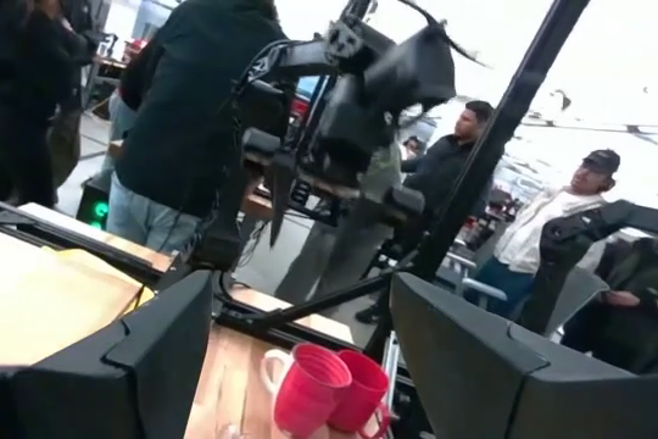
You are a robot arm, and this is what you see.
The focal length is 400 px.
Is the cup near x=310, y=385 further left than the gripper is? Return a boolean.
False
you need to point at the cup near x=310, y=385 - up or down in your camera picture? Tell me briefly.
Down from the camera's view.
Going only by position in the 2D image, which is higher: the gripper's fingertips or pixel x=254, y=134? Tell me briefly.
In the 2D image, pixel x=254, y=134 appears higher than the gripper's fingertips.
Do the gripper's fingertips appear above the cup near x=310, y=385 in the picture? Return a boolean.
True.
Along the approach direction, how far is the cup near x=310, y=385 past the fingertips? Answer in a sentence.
I'd say 30.3 cm.
